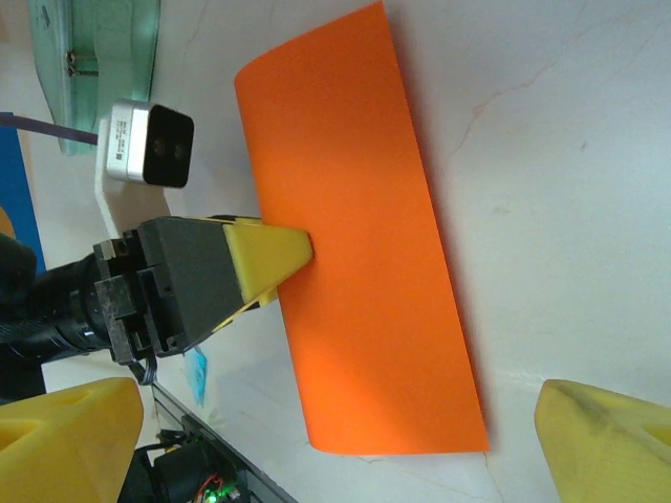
**Question:** How far into the scene is the surface at (406, 70), counting from the camera in inches?
**Answer:** 7.2

**Question:** At what distance from the camera does the paper at (356, 262) appear in inches?
**Answer:** 7.5

**Question:** Taking the surface at (53, 486) as the reference, how far behind it is the surface at (449, 301) in depth in inches?
**Answer:** 4.2

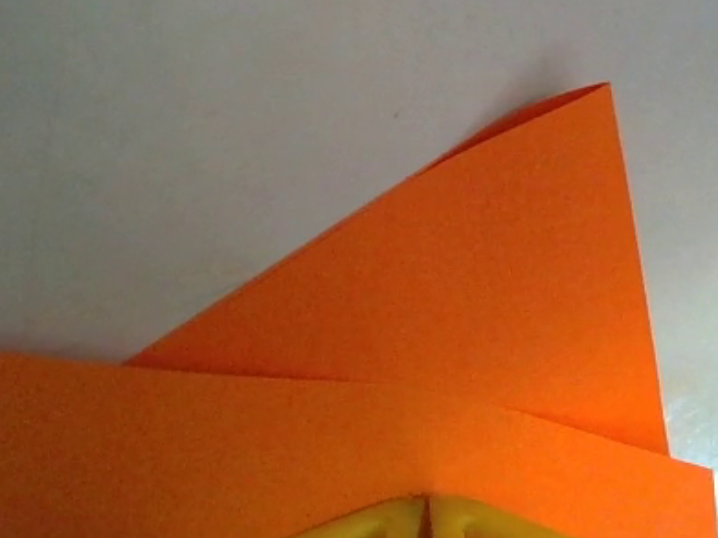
**Question:** How far into the scene is the orange paper plane at (425, 322), counting from the camera in inches?
**Answer:** 3.1

**Question:** At what distance from the camera does the surface at (136, 496) appear in inches?
**Answer:** 2.6

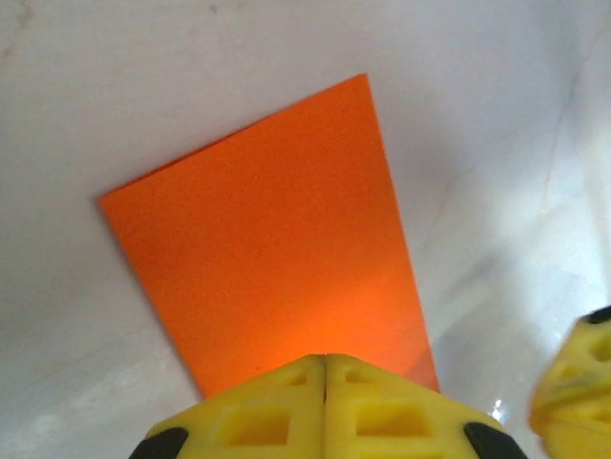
**Question:** How far into the scene is the surface at (42, 30), counting from the camera in inches?
**Answer:** 3.7

**Question:** At what distance from the camera does the sheet at (273, 246) appear in inches?
**Answer:** 5.6

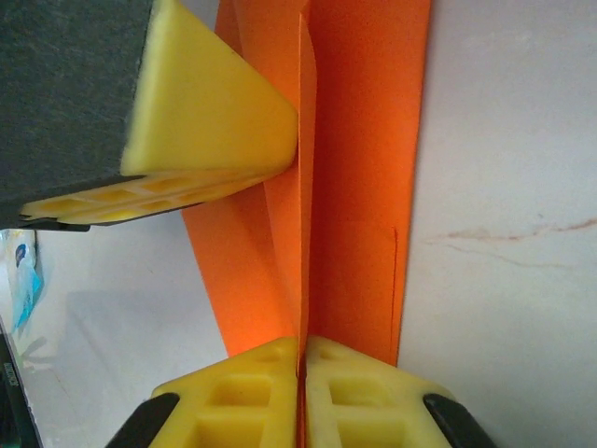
**Question:** How far into the scene is the surface at (161, 71), counting from the camera in inches?
**Answer:** 2.6

**Question:** At what distance from the camera does the paper at (364, 140) appear in inches?
**Answer:** 3.6

